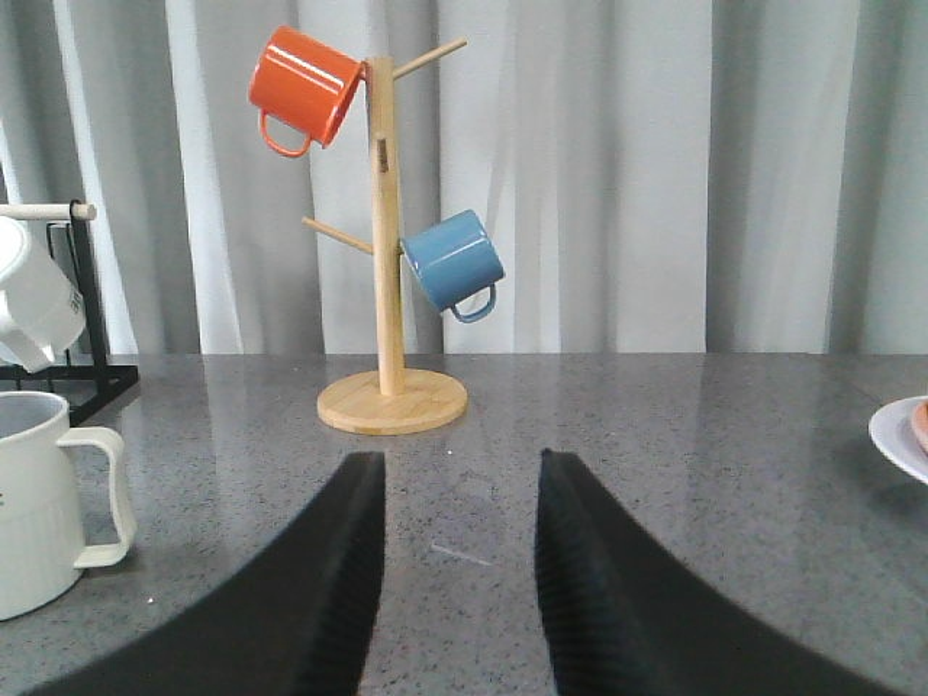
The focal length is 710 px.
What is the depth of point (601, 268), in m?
0.767
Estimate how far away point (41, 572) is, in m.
0.368
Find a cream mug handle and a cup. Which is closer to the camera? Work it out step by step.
Cream mug handle: at (108, 441), depth ≈ 37.3 cm
Cup: at (453, 257), depth ≈ 57.8 cm
Compare the depths: 37.3 < 57.8
Answer: cream mug handle
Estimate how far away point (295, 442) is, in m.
0.564
